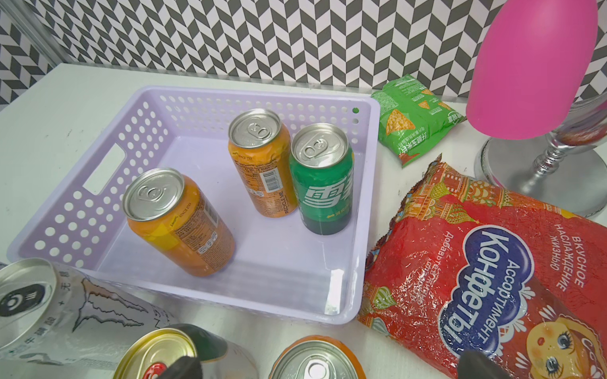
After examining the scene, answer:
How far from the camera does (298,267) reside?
1.005ft

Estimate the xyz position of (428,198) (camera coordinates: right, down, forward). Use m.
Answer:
(0.142, 0.010, 0.297)

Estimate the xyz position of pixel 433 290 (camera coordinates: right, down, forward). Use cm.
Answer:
(12.3, 8.9, 24.1)

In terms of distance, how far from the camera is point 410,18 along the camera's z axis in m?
0.390

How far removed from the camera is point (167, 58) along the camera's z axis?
0.566m

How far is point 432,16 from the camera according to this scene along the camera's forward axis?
380 mm

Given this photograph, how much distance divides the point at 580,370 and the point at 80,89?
0.819 metres

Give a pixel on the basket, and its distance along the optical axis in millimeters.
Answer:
[76,216], 329 millimeters

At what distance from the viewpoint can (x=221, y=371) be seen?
17.8 centimetres

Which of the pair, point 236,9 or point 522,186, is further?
point 236,9

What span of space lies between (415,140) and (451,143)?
0.219 ft

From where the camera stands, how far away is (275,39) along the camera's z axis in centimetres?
47.1

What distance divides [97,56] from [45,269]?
0.601 metres

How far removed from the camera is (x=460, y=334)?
218 millimetres

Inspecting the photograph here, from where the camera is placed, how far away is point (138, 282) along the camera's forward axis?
0.231 meters

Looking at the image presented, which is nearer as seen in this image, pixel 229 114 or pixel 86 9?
pixel 229 114

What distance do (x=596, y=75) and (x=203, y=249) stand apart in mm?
566

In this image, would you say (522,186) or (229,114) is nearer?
(522,186)
